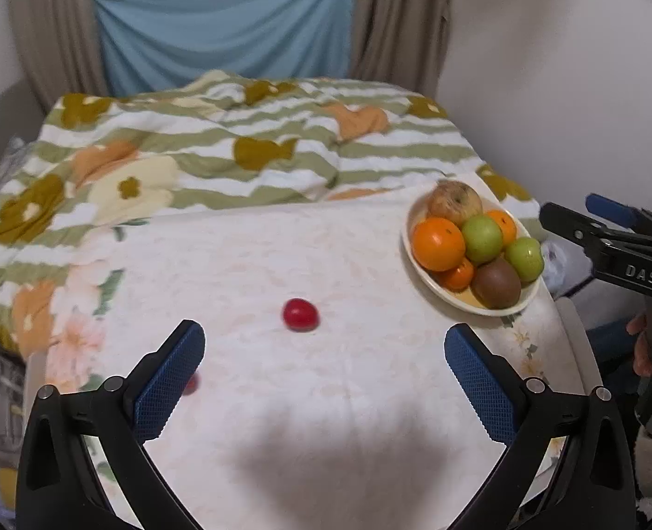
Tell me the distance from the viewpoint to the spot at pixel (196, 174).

65.7 cm

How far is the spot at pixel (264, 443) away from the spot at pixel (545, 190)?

97.3 cm

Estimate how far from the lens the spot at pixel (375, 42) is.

101.2 cm

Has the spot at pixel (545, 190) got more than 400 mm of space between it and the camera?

Yes

